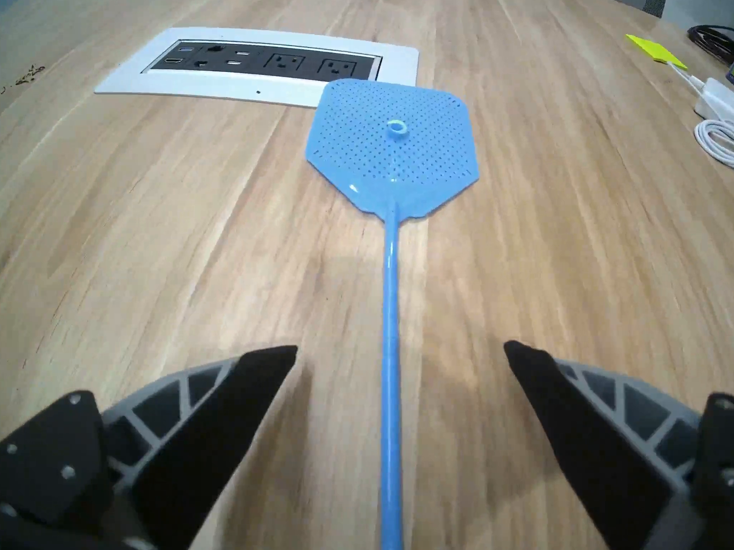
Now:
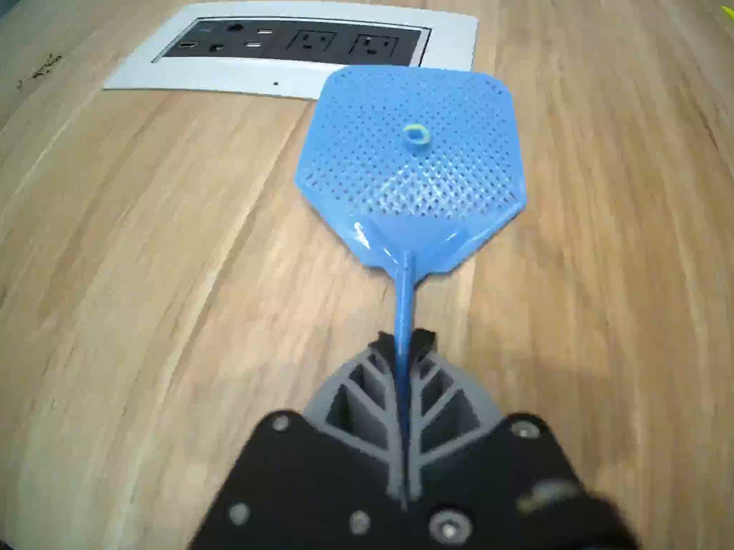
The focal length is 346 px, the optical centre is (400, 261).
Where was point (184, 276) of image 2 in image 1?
[196, 225]
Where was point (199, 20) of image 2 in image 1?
[181, 41]
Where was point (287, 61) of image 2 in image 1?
[266, 76]
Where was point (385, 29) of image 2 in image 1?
[345, 56]
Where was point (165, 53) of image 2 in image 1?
[153, 66]
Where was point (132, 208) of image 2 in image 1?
[141, 179]
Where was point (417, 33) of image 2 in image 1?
[371, 59]
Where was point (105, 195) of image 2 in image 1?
[113, 171]
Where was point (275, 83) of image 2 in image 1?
[257, 92]
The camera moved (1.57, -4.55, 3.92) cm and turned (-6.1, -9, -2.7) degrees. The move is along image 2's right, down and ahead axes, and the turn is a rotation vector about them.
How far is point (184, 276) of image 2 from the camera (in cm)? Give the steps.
Same point in image 1: (196, 225)
Lens distortion: too large to triangulate
Depth ≈ 13.4 cm
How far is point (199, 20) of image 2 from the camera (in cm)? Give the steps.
Same point in image 1: (181, 41)
Lens distortion: too large to triangulate
Depth ≈ 23.9 cm
